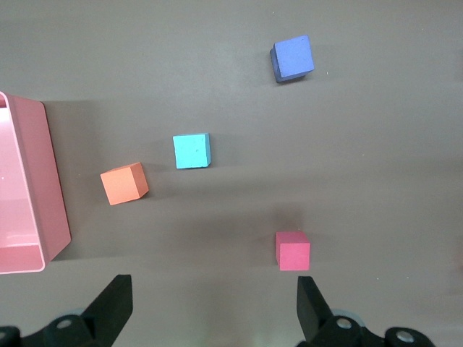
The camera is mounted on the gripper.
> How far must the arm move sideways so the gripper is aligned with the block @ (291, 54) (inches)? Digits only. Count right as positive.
+4.3
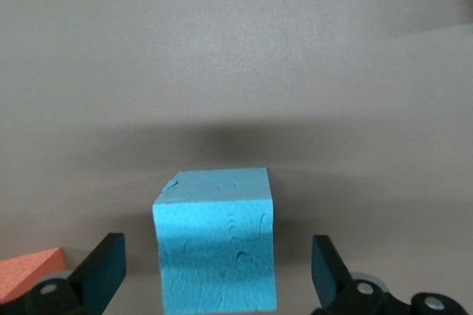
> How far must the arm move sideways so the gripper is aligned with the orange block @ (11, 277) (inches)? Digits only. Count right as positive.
-5.0
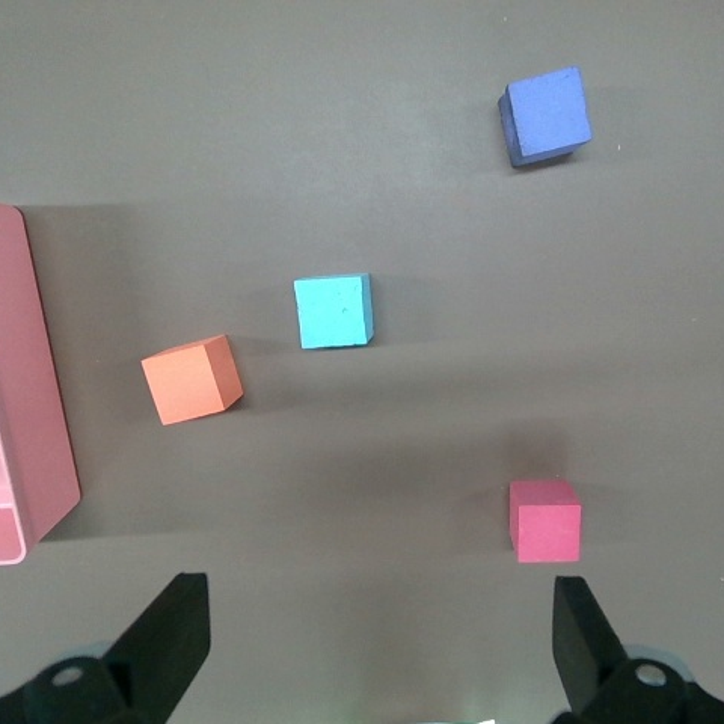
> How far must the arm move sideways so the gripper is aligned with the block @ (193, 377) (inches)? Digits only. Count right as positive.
-7.5
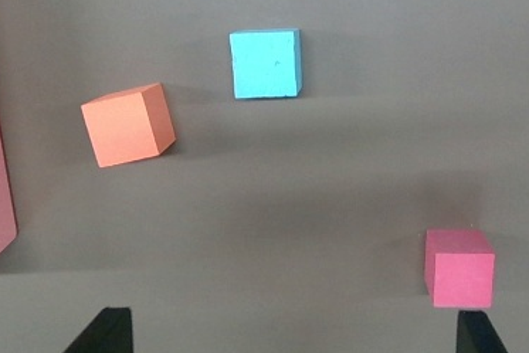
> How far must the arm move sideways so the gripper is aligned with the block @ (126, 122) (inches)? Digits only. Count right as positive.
-7.1
